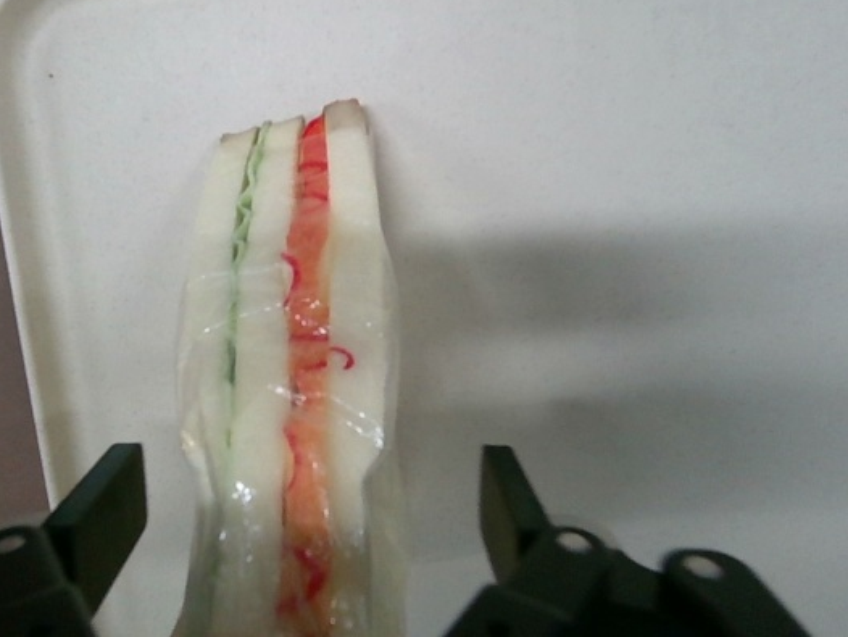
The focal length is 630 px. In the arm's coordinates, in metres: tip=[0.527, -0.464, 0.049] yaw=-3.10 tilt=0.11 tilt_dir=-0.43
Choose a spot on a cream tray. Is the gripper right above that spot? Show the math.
Cream tray: at (616, 105)
Going straight down, the gripper lands at: (317, 458)
Error right in the picture ≈ 0.086 m
Error up in the picture ≈ 0.094 m
Picture right, in the arm's axes = (cos(yaw), sin(yaw)) = (cos(-3.10), sin(-3.10)) = (-0.999, -0.042)
Picture up, in the arm's axes = (-sin(yaw), cos(yaw)) = (0.042, -0.999)
Move = error right · picture right + error up · picture up = 0.086 · (-0.999, -0.042) + 0.094 · (0.042, -0.999) = (-0.082, -0.098) m
Target = tip + move = (0.527, -0.464) + (-0.082, -0.098) = (0.445, -0.562) m
Distance to move = √((-0.082)² + (-0.098)²) = 0.128 m
Lined up (within 0.02 m)? 0.128 ≥ 0.02, so no
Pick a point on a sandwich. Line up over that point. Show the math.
Sandwich: at (297, 378)
Going straight down, the gripper lands at: (317, 458)
Error right in the picture ≈ 0.000 m
Error up in the picture ≈ 0.029 m
Picture right, in the arm's axes = (cos(yaw), sin(yaw)) = (cos(-3.10), sin(-3.10)) = (-0.999, -0.042)
Picture up, in the arm's axes = (-sin(yaw), cos(yaw)) = (0.042, -0.999)
Move = error right · picture right + error up · picture up = 0.000 · (-0.999, -0.042) + 0.029 · (0.042, -0.999) = (0.001, -0.029) m
Target = tip + move = (0.527, -0.464) + (0.001, -0.029) = (0.528, -0.493) m
Distance to move = √(0.001² + (-0.029)²) = 0.029 m
Already lined up (within 0.02 m)? 0.029 ≥ 0.02, so no
